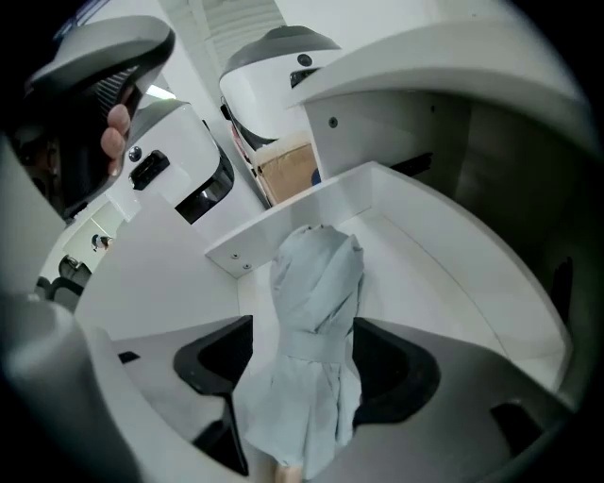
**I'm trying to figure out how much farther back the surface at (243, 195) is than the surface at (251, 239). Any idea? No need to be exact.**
by 42 centimetres

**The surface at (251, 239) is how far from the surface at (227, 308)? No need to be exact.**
Estimated: 11 centimetres.

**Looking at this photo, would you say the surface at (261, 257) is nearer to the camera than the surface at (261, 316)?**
no

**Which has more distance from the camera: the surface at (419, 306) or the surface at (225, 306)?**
The surface at (225, 306) is the farther one.

